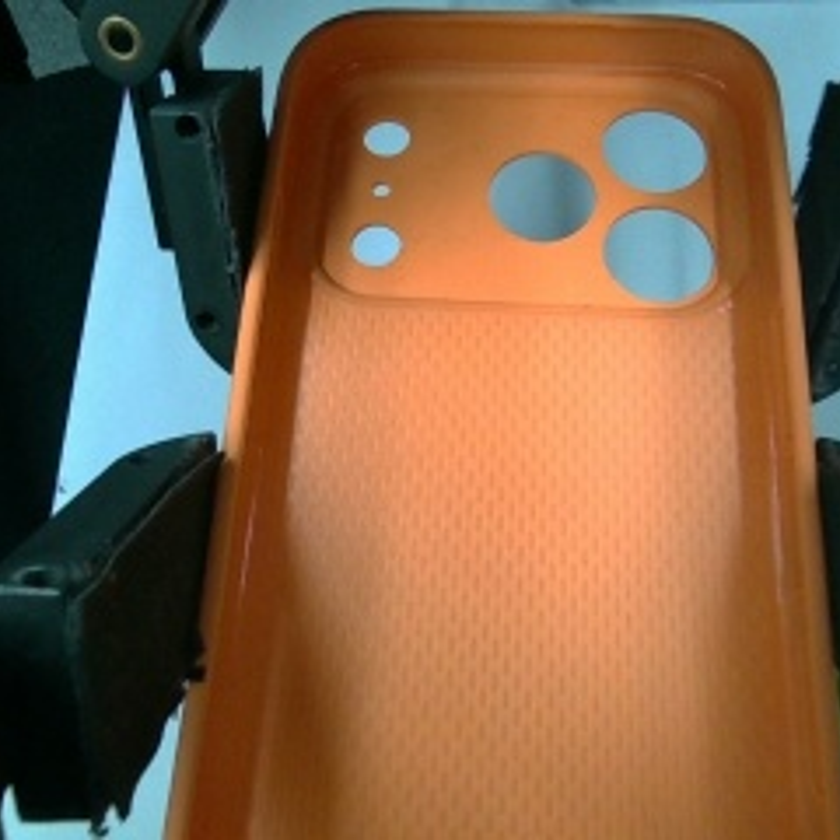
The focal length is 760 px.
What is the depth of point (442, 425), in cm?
9.4
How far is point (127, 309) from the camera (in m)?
0.21
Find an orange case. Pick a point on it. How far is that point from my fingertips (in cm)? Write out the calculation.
Where the fingertips would meet: pixel (494, 464), depth ≈ 11.2 cm
Orange case: pixel (519, 645), depth ≈ 8.6 cm
Forward = object depth − fingertip depth = 8.6 − 11.2 = -2.6 cm
Right of the fingertips ≈ 0.1 cm
Down from the fingertips ≈ 1.9 cm
Total distance = √(forward² + right² + down²) = √((-2.6)² + 0.1² + 1.9²) = 3.2 cm
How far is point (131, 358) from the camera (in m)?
0.21
